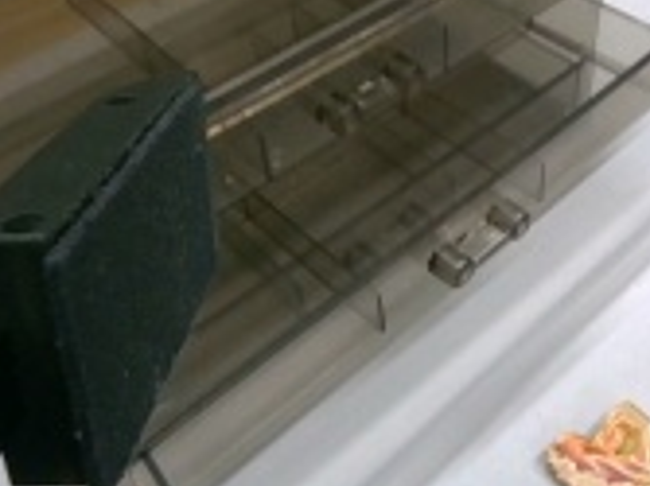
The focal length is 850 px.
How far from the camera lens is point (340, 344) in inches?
9.74

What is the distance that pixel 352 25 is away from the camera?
242 millimetres

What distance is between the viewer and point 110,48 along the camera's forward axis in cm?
31.3

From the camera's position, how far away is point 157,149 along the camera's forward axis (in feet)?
0.30

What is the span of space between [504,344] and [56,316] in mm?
233

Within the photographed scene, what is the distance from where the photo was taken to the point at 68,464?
8.3 centimetres

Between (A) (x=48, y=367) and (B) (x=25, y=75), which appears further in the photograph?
(B) (x=25, y=75)

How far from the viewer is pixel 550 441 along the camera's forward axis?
0.27m

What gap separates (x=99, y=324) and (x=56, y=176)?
1.5 centimetres

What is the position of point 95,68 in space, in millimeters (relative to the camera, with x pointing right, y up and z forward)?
(-82, 64, 315)

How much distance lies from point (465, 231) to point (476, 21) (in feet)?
0.23

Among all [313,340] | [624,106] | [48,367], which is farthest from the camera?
[624,106]

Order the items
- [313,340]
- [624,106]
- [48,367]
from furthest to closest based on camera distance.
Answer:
1. [624,106]
2. [313,340]
3. [48,367]

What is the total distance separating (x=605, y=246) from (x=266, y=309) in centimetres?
12.8

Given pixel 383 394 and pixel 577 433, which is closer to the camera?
pixel 577 433

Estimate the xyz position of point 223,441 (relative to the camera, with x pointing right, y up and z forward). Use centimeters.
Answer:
(-2.5, -5.2, 23.6)

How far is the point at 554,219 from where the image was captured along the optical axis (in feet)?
1.07

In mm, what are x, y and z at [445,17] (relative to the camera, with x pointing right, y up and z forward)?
(38, 71, 259)

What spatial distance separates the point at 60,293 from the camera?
7.6 cm

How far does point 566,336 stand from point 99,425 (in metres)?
0.23

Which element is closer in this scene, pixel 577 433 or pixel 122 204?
pixel 122 204

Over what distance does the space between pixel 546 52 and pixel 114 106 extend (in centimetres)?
25.8

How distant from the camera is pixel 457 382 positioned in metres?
0.28
